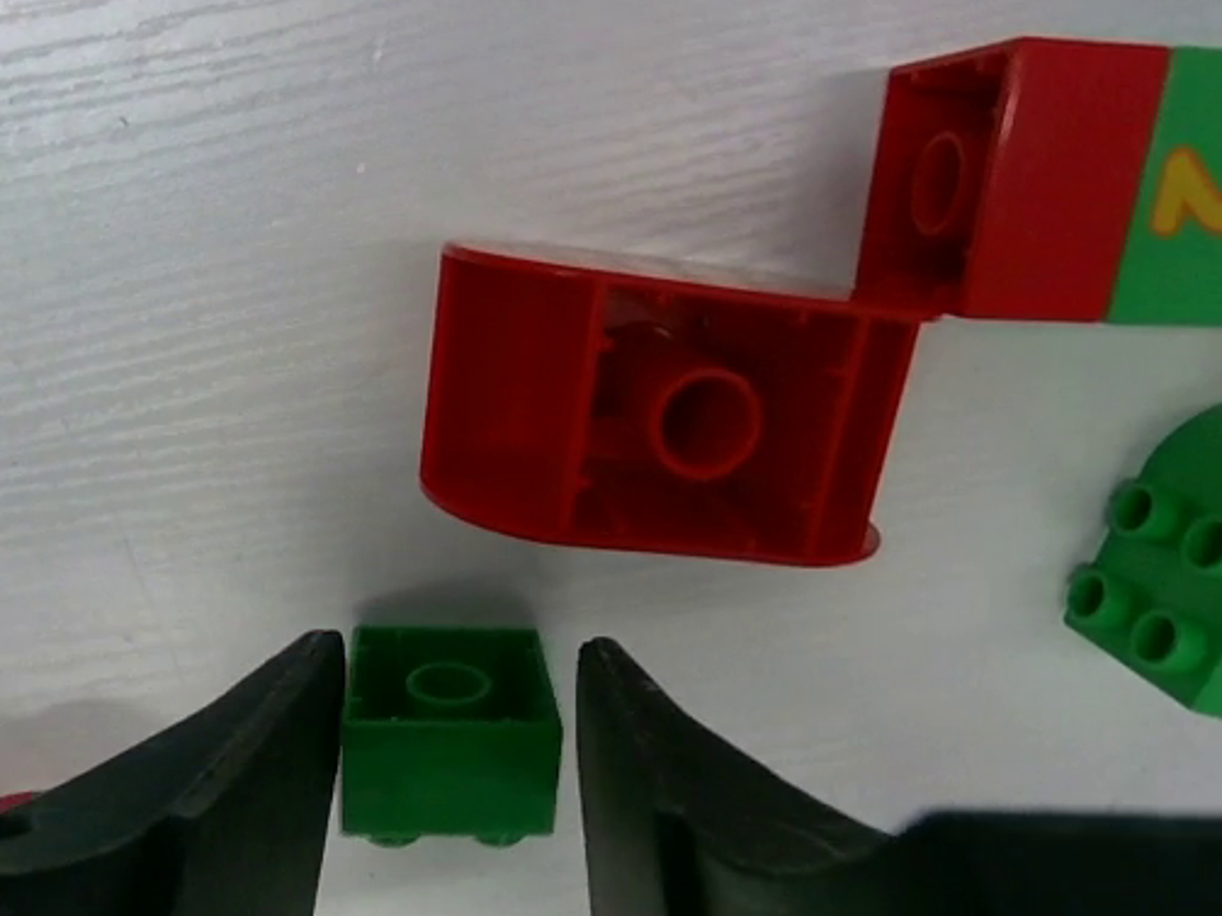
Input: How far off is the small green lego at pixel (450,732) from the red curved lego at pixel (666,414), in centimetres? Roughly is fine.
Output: 5 cm
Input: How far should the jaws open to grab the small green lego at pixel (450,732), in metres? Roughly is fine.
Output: 0.03 m
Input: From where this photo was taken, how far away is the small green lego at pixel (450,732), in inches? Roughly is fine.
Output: 5 in
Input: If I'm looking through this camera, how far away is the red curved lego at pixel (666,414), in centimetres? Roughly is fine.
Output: 11 cm
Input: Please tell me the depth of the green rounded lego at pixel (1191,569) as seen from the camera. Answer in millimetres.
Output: 139 mm
